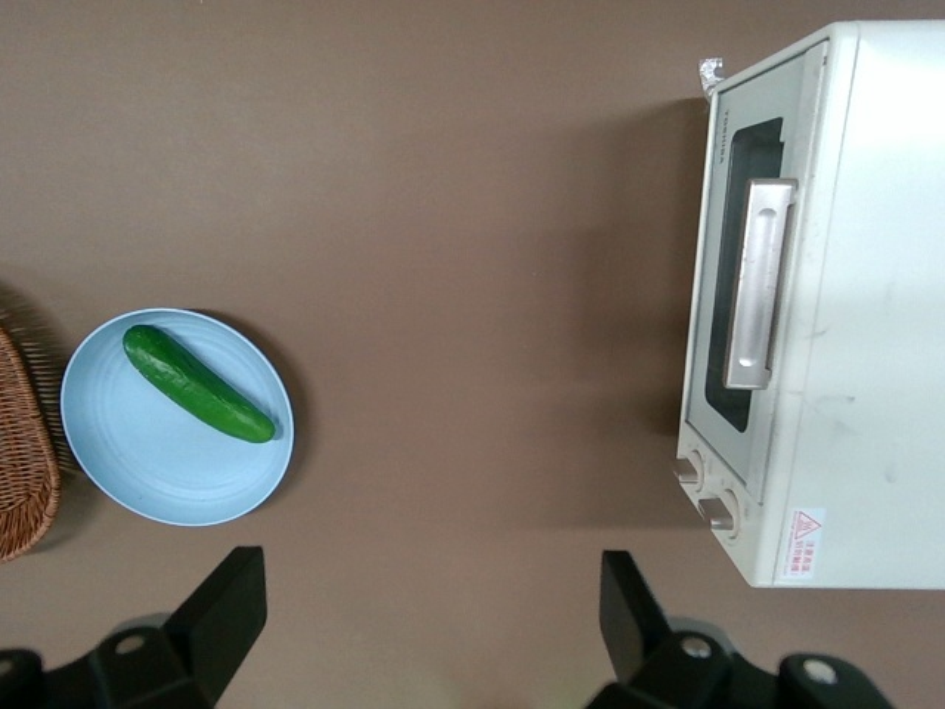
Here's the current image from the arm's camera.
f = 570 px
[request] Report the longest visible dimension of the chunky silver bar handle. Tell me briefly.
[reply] 13.3 cm end to end.
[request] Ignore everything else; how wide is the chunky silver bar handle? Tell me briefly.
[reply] Close to 2.7 cm.
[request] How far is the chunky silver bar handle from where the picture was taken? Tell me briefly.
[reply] About 35.4 cm from the camera.
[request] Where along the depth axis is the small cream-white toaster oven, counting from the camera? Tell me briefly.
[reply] Maybe 33.7 cm.
